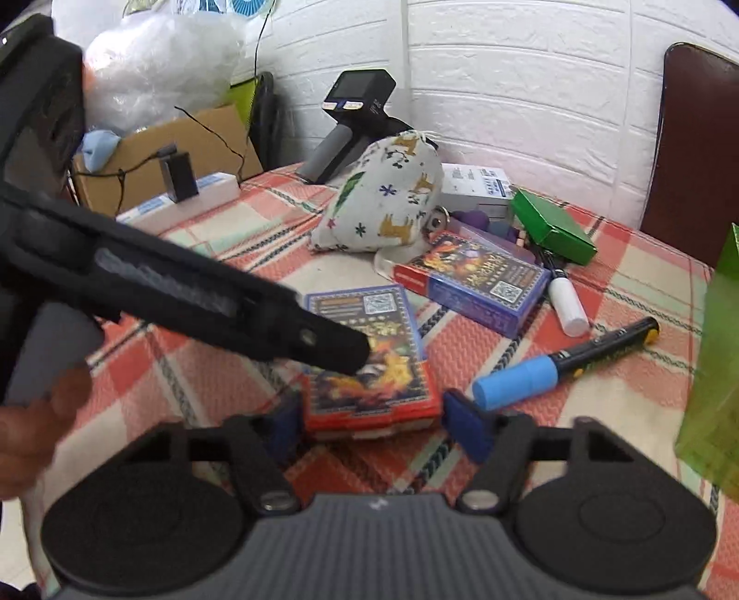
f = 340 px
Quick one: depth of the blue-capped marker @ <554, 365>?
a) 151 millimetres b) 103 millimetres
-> a)
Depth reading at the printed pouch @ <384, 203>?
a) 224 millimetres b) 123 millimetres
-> a)
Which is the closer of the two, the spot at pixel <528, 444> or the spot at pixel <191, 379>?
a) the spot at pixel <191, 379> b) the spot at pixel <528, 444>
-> b)
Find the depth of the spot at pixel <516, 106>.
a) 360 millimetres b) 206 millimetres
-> a)
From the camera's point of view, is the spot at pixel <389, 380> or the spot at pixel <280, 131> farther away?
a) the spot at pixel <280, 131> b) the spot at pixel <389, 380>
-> a)
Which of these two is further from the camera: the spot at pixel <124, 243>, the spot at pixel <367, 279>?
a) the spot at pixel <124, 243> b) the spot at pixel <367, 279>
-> b)
